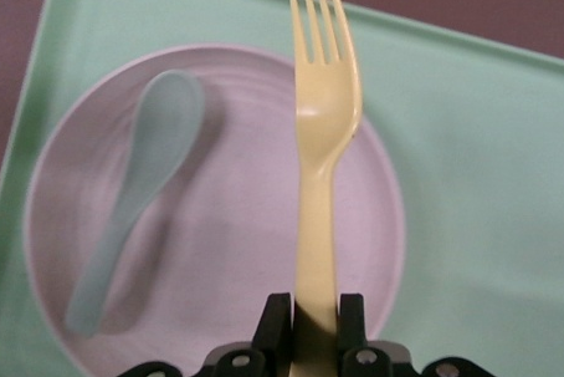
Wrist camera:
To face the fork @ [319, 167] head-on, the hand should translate 0 centimeters to the right and 5 centimeters up.
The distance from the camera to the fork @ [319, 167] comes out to 16 centimeters.
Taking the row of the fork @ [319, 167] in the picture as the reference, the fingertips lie below it.
